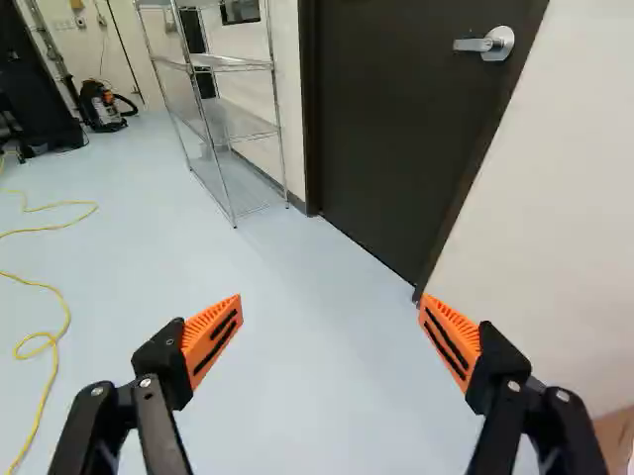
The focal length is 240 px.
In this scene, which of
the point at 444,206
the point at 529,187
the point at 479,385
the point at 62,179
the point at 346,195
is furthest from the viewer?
the point at 62,179

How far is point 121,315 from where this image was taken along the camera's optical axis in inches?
43.64

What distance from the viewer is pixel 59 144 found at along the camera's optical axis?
2.56 m

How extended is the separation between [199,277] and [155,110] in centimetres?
402.0

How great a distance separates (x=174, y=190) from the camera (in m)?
1.98

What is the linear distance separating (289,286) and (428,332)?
110.2cm

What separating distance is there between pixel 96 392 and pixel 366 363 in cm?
97.5

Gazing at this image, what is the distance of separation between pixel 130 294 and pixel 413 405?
1.41m

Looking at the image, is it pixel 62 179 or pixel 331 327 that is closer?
pixel 331 327

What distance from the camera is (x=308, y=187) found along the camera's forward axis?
1.53 m

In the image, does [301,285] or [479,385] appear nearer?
[479,385]

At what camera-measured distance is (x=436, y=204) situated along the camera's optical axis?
0.93 meters

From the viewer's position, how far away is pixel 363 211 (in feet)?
4.30

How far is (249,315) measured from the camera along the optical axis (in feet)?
3.61

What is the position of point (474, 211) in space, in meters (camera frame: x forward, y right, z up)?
(0.761, 0.487, 0.121)

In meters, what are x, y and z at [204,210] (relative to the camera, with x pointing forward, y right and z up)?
(1.767, -0.905, 0.286)

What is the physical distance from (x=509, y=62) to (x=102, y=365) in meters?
1.69

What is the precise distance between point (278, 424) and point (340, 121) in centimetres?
131.1

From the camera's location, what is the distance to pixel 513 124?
23.23 inches

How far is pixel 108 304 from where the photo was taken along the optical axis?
1155mm

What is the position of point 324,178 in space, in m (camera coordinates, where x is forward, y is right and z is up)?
(1.490, -0.003, 0.442)

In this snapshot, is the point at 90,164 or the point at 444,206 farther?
the point at 90,164

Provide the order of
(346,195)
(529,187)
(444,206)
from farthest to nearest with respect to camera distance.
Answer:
(346,195) > (444,206) > (529,187)
